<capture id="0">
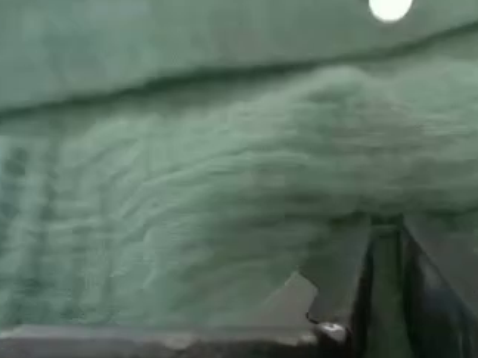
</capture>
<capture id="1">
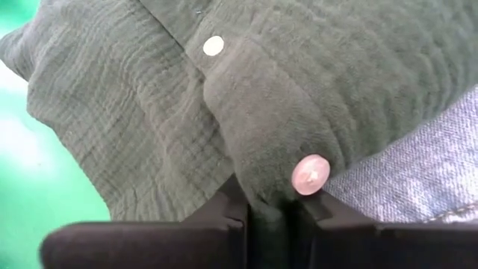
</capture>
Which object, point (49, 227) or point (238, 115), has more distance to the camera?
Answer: Point (49, 227).
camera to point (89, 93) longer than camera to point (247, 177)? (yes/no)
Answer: Yes.
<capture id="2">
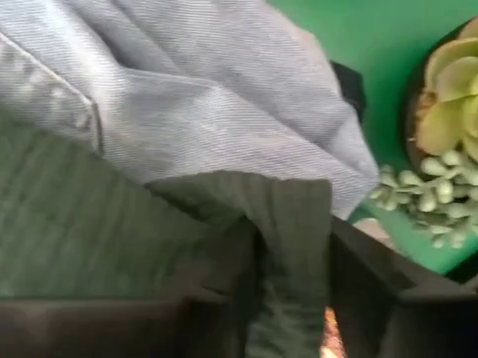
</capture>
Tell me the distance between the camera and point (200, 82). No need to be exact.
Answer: Approx. 11 cm.
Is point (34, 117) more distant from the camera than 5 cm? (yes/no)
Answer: Yes.
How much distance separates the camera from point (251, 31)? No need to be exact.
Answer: Approx. 13 cm.
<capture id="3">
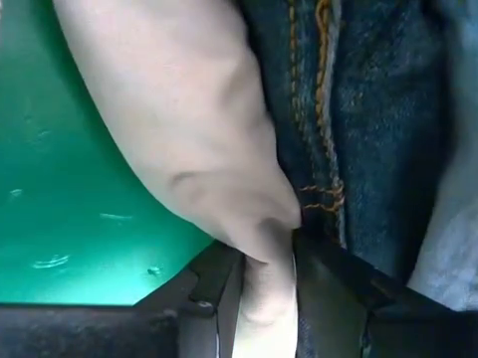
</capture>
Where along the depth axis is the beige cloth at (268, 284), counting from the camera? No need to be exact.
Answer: Approx. 9 cm.
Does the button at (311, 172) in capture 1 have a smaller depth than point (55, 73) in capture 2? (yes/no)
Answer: Yes.
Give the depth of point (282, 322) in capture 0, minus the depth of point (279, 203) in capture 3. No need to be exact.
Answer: -3 cm.
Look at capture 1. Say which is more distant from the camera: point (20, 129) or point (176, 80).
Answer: Point (20, 129).
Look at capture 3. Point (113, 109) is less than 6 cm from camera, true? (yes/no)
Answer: No.
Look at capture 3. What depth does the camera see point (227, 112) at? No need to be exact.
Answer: Approx. 8 cm.
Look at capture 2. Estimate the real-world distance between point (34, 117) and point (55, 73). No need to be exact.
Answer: Approx. 2 cm.
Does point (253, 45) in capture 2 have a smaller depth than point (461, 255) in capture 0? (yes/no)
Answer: No.
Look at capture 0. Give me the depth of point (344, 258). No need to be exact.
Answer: Approx. 8 cm.
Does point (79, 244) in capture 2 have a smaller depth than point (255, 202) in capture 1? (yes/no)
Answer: No.
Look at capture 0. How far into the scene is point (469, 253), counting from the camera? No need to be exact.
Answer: Approx. 8 cm.
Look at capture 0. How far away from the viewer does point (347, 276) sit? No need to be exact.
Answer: Approx. 7 cm.
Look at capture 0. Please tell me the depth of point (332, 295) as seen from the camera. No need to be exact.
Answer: Approx. 7 cm.
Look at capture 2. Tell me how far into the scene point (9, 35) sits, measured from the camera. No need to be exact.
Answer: Approx. 12 cm.
